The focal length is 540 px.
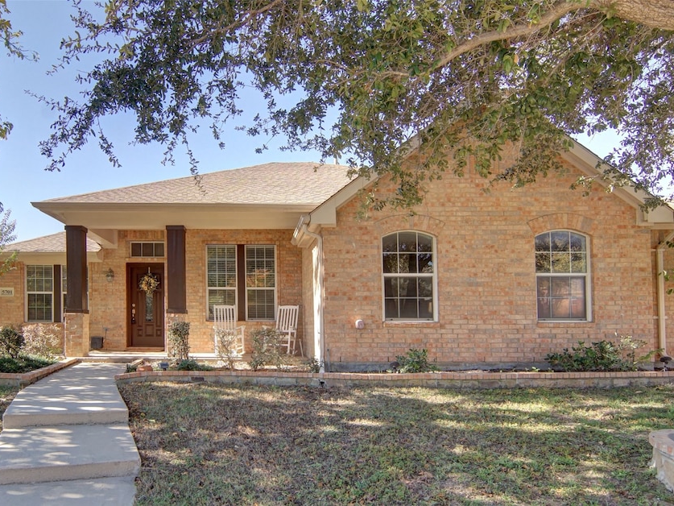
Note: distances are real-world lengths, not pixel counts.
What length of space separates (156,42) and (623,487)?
6.66 metres

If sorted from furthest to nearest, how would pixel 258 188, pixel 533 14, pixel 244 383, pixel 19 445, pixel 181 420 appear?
pixel 258 188 → pixel 244 383 → pixel 181 420 → pixel 19 445 → pixel 533 14

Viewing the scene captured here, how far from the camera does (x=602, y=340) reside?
9.79 m

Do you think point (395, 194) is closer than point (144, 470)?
No

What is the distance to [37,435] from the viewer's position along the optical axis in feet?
19.3

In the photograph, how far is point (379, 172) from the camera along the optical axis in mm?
7102

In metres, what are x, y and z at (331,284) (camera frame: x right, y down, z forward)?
(-0.11, 0.56, 9.70)

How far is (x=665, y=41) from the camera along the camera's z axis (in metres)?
6.94

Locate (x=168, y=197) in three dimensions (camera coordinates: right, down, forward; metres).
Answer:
(-3.46, -1.15, 10.99)

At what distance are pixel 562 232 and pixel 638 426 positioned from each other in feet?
14.0

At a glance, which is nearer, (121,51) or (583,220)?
(121,51)

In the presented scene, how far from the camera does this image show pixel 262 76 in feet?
23.4

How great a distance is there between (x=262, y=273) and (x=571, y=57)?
8.73m

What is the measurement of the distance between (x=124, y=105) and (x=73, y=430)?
3.83 m

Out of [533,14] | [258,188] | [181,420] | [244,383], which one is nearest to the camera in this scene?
[533,14]

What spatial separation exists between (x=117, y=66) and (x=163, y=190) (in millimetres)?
5600

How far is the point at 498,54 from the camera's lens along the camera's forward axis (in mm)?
5653

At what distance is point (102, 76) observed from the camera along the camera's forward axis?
620 cm

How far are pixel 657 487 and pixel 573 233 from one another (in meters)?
6.05

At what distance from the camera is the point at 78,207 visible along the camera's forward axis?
10153mm

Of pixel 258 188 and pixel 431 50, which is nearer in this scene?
pixel 431 50

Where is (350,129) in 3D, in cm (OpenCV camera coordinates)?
(14, -133, 581)

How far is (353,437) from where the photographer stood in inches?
240
